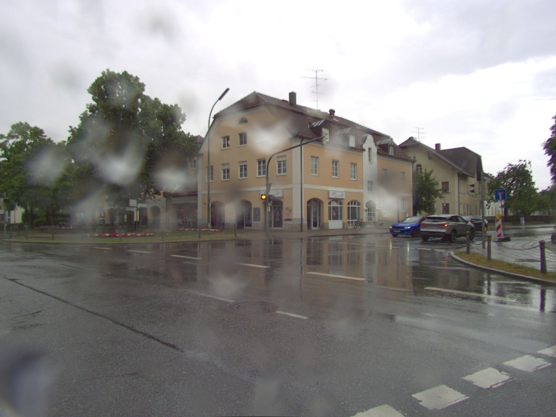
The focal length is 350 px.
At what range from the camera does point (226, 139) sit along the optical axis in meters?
34.8

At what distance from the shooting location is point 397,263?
40.9 meters

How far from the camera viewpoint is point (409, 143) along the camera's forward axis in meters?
58.8

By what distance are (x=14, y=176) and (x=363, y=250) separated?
44.0m

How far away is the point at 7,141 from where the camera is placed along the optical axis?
1823 inches

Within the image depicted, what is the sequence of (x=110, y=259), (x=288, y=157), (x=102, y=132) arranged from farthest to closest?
(x=288, y=157) > (x=102, y=132) > (x=110, y=259)

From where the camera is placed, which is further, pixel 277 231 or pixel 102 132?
pixel 277 231

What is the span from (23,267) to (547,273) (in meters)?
14.1

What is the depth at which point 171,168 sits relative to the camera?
96.1 feet

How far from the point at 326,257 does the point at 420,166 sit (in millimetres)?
38048

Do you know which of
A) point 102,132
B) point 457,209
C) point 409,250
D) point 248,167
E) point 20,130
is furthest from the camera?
point 457,209

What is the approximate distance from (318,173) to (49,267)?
81.5 ft

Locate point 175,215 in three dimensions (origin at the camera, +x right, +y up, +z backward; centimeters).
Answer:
(-1216, -86, -4046)

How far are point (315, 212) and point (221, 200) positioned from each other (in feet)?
30.8

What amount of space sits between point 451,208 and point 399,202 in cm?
1800

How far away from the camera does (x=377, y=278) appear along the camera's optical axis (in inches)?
1478

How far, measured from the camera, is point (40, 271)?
8864 mm

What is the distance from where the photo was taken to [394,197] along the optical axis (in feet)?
135

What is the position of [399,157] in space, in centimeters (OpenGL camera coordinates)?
(1457, 594, -4243)

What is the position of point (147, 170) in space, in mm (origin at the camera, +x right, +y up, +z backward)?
(-10413, 2968, -27210)

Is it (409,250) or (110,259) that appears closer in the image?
(110,259)

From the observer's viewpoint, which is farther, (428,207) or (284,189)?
(428,207)

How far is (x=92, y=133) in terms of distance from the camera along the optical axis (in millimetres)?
26272
